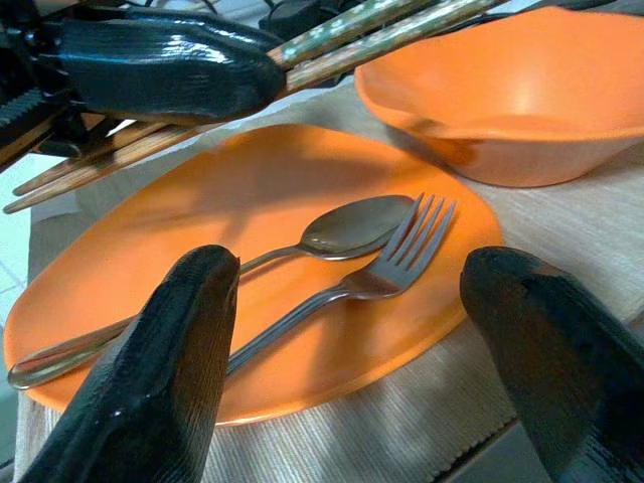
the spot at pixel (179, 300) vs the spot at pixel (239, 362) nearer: The spot at pixel (179, 300).
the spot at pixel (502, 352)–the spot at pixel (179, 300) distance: 0.07 metres.
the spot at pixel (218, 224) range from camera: 0.23 metres.
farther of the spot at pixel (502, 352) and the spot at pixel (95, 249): The spot at pixel (95, 249).
